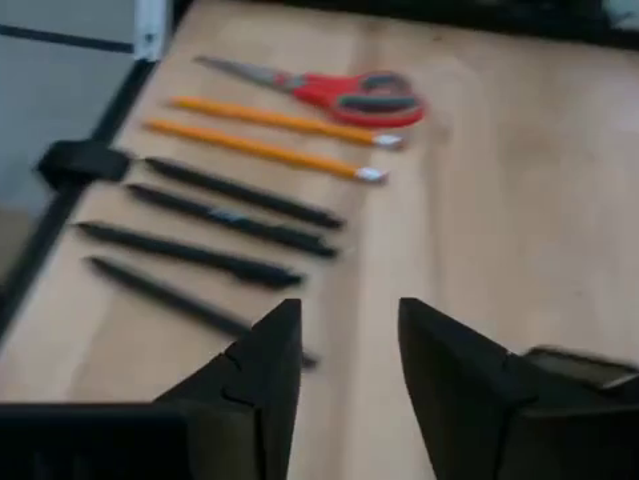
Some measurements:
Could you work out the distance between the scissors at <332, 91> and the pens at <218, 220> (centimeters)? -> Around 13.9 cm, point to point.
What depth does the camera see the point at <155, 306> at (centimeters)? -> Somewhere near 23.1 cm.
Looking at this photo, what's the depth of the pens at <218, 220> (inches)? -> The pens at <218, 220> sits about 10.3 in away.
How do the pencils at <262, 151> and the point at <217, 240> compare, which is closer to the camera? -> Going with the point at <217, 240>.
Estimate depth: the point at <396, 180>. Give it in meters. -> 0.294 m or so.
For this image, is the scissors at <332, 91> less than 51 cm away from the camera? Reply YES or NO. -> YES.
